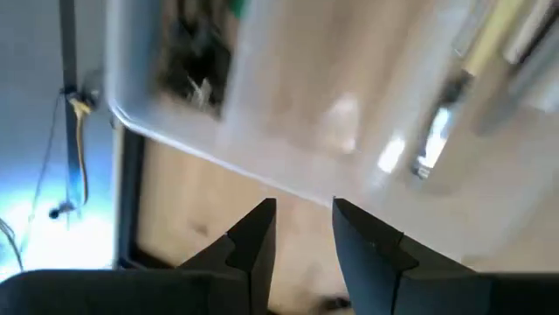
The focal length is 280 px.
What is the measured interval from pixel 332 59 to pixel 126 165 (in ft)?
0.873

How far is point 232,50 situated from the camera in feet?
0.838

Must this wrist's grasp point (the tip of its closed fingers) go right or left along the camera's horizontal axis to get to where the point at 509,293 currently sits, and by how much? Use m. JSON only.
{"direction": "right", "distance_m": 0.019}

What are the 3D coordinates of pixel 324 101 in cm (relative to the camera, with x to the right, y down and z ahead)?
(3.9, -5.3, 25.6)

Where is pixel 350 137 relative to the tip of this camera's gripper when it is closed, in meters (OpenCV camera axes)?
(0.054, -0.040, 0.154)

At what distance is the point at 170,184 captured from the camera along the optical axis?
341 millimetres

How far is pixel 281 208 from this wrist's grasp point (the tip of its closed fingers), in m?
0.209

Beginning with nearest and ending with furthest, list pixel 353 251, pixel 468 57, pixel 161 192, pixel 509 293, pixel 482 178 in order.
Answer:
pixel 509 293 < pixel 353 251 < pixel 468 57 < pixel 482 178 < pixel 161 192

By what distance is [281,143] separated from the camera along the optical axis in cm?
28.4

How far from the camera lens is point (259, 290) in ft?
0.218

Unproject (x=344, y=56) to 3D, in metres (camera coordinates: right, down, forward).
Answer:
(0.053, -0.087, 0.237)

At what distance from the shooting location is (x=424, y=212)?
27.5 centimetres

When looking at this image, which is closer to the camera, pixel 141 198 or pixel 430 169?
pixel 430 169

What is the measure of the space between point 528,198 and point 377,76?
17.2 centimetres

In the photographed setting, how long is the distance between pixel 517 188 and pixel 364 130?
142 mm

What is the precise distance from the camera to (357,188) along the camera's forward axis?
0.283m

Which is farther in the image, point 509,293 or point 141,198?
point 141,198

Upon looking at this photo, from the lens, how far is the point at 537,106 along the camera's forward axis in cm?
21.9

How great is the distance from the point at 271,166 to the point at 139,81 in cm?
14.9

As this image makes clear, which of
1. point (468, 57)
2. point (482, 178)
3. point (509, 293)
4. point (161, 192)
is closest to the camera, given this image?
point (509, 293)

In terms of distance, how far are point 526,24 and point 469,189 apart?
0.135 metres

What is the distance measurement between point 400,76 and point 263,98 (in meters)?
0.121

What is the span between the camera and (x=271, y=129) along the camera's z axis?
0.280 meters

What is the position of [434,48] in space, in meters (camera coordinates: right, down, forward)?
(0.118, -0.086, 0.217)

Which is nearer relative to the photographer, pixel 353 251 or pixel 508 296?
pixel 508 296

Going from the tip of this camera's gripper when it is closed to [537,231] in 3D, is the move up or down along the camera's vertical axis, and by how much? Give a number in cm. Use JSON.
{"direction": "down", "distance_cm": 4.6}

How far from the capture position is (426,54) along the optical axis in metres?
0.220
